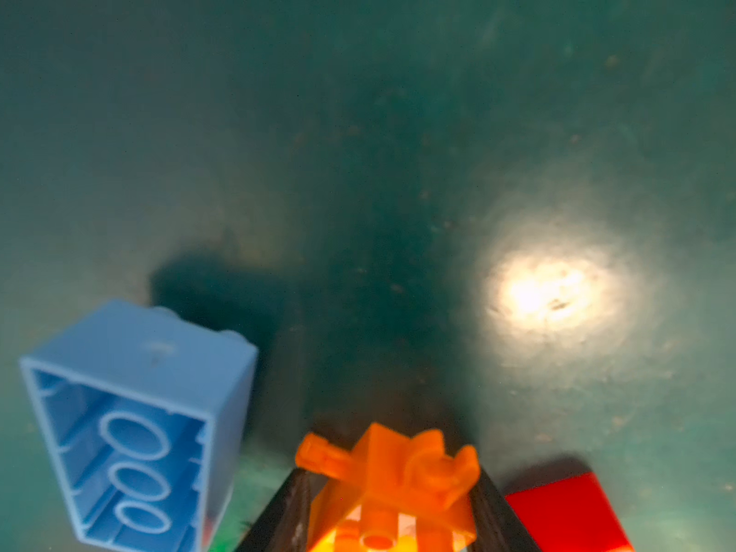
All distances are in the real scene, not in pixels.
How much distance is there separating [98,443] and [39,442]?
0.224 feet

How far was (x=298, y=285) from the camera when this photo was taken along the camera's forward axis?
69 millimetres

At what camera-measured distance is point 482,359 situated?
7.2 cm

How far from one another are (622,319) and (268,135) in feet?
0.259

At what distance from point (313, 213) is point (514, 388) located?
62mm

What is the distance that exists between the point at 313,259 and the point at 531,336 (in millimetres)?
51

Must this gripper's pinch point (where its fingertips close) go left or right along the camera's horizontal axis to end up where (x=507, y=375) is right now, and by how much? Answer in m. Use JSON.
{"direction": "right", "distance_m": 0.032}

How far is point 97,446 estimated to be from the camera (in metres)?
0.068

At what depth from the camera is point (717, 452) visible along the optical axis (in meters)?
0.076

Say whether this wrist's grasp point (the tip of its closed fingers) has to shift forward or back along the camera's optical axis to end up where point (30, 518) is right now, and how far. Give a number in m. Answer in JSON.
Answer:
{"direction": "forward", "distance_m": 0.044}

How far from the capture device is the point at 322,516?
0.275 ft

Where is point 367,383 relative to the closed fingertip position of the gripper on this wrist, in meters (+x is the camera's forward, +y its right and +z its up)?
(-0.010, -0.003, 0.033)

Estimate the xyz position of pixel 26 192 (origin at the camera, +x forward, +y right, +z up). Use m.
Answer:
(0.067, -0.069, 0.016)

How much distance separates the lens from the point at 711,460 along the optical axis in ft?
0.255

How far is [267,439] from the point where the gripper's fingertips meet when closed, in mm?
36

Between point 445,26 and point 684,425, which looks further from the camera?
point 684,425

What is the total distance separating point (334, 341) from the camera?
7.4cm

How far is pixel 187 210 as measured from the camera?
0.212 feet

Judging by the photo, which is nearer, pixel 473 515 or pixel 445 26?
pixel 445 26

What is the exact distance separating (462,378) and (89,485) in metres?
0.089

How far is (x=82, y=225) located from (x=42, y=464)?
10.5 cm

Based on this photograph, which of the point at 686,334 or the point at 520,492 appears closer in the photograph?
the point at 686,334

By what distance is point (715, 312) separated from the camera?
61 mm

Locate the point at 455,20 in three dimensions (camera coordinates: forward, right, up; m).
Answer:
(0.048, 0.013, 0.034)

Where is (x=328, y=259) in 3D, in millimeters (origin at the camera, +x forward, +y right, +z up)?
(65, -8, 3)
